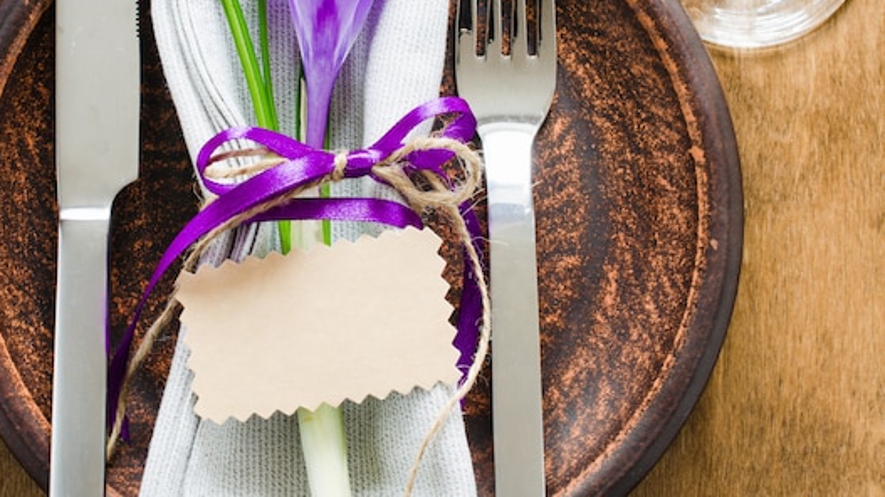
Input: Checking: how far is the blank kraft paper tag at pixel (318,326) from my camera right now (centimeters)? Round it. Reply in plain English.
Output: The distance between the lens and the blank kraft paper tag at pixel (318,326) is 41 cm.
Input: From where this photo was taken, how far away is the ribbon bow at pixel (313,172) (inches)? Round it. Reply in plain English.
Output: The z-distance from the camera to the ribbon bow at pixel (313,172) is 16 in.
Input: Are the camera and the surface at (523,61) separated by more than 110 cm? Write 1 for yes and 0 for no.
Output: 0
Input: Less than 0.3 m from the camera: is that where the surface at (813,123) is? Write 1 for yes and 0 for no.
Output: 0
